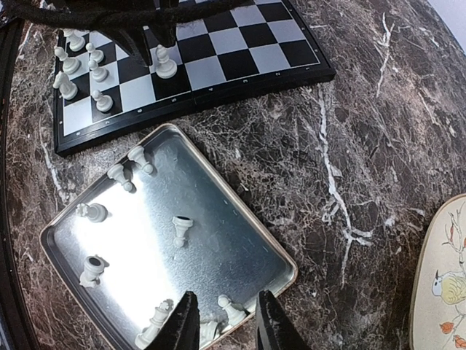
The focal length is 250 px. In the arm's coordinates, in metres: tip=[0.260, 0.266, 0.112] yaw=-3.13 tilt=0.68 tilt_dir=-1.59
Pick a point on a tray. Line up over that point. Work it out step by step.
Tray: at (230, 257)
Where the gripper would land: (224, 269)
Offset right in the image ~ 0.005 m
Offset up in the image ~ 0.010 m
Image right, in the arm's axes = (cos(yaw), sin(yaw)) = (cos(-3.13), sin(-3.13)) = (-1.000, -0.012)
Image up, in the arm's axes = (-sin(yaw), cos(yaw)) = (0.012, -1.000)
Move = offset right * image right + offset up * image up = 0.005 * (-1.000, -0.012) + 0.010 * (0.012, -1.000) = (-0.005, -0.010) m
Target = tip + move = (0.260, 0.266) + (-0.005, -0.010) = (0.255, 0.256) m
Distance to move = sqrt((-0.005)**2 + (-0.010)**2) = 0.011 m
Lined up before the move (within 0.02 m)? 0.011 < 0.02, so yes
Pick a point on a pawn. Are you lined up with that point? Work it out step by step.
Pawn: at (104, 101)
Where the gripper would land: (224, 269)
Offset right in the image ~ -0.106 m
Offset up in the image ~ 0.139 m
Image right, in the arm's axes = (cos(yaw), sin(yaw)) = (cos(-3.13), sin(-3.13)) = (-1.000, -0.012)
Image up, in the arm's axes = (-sin(yaw), cos(yaw)) = (0.012, -1.000)
Move = offset right * image right + offset up * image up = -0.106 * (-1.000, -0.012) + 0.139 * (0.012, -1.000) = (0.108, -0.138) m
Target = tip + move = (0.260, 0.266) + (0.108, -0.138) = (0.368, 0.128) m
Distance to move = sqrt(0.108**2 + (-0.138)**2) = 0.175 m
Lined up (within 0.02 m)? 0.175 >= 0.02, so no
